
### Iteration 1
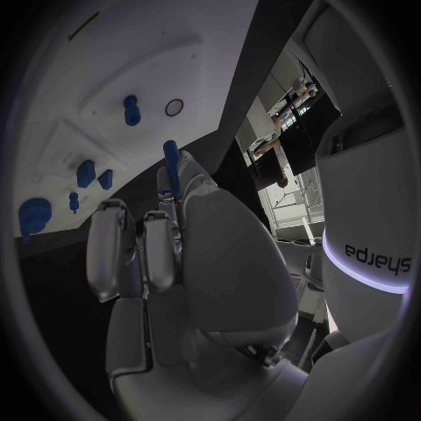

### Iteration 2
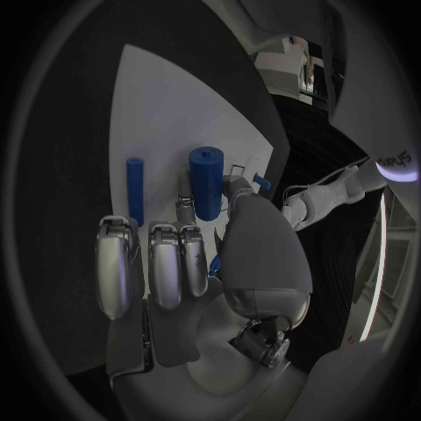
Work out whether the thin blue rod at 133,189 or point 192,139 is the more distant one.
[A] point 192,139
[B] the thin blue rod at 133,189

[A]

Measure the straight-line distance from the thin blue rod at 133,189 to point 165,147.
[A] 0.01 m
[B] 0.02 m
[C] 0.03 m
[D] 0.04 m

[D]

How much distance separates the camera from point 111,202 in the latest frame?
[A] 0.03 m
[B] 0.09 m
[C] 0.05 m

[B]

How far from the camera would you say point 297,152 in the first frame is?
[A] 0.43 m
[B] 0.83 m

[B]

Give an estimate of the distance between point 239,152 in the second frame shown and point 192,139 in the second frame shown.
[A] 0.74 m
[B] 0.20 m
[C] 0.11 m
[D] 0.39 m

[C]

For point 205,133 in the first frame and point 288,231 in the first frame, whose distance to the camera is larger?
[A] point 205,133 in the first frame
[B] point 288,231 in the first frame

[B]

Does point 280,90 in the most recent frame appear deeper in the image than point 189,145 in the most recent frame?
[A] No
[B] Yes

[B]

